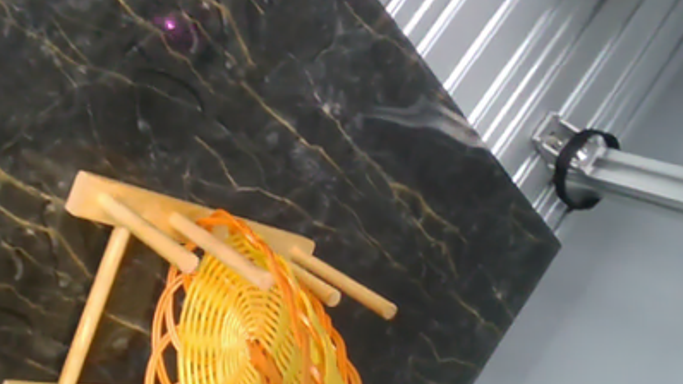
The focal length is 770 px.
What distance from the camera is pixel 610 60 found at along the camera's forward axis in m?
0.656

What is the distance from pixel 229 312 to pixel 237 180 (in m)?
0.078

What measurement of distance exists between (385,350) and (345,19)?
24.7 cm

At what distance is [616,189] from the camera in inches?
23.82

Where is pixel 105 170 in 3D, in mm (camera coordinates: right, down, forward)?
(-122, -11, 398)

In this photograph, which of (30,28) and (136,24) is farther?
(136,24)

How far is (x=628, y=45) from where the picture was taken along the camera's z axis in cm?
66.8

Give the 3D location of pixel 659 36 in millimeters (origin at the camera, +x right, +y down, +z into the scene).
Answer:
(277, -135, 695)

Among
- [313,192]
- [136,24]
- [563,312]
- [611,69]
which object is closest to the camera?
[136,24]

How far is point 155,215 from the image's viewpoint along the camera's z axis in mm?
405

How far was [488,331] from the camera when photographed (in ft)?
2.131

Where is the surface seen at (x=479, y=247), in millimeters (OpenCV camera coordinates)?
(109, 44, 612)

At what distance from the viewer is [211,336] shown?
0.431 m

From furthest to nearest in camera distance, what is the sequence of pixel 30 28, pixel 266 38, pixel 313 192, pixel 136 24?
pixel 313 192
pixel 266 38
pixel 136 24
pixel 30 28

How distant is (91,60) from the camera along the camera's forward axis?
37.9 centimetres

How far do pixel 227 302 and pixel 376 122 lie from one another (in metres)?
0.159

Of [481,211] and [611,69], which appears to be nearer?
[481,211]

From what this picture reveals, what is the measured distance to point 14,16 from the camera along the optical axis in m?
0.352

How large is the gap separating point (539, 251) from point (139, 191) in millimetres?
382

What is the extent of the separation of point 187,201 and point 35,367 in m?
0.120

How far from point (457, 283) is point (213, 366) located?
24.3cm

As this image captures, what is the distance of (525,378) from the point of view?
81.4cm

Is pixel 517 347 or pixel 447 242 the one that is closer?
pixel 447 242
